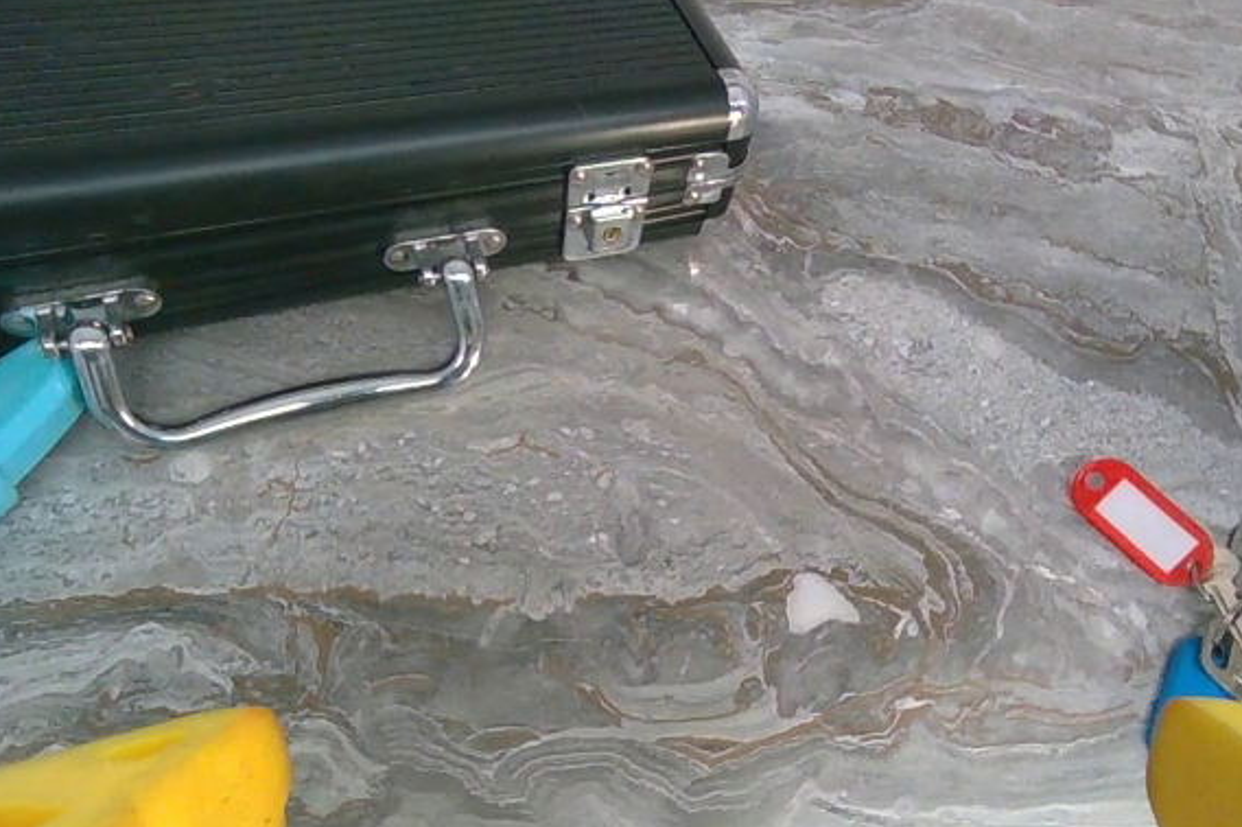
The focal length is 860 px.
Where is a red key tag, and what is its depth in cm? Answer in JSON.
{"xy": [1140, 523], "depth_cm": 28.1}
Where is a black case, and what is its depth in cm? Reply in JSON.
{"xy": [320, 57], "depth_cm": 23.7}
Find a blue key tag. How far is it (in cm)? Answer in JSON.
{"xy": [1184, 670], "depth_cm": 25.9}
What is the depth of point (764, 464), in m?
0.271
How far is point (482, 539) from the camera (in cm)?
24.1
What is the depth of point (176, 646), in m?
0.211
